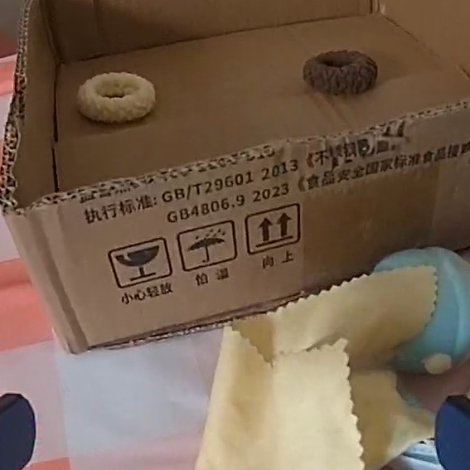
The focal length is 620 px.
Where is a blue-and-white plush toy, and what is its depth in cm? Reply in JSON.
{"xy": [442, 312], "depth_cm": 20.0}
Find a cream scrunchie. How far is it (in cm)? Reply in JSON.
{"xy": [116, 98], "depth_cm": 32.8}
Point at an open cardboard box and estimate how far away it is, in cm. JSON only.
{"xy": [284, 245], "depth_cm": 22.9}
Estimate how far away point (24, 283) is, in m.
0.273
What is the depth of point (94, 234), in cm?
20.0
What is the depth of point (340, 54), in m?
0.350
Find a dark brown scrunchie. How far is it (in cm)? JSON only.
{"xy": [340, 73], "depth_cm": 32.4}
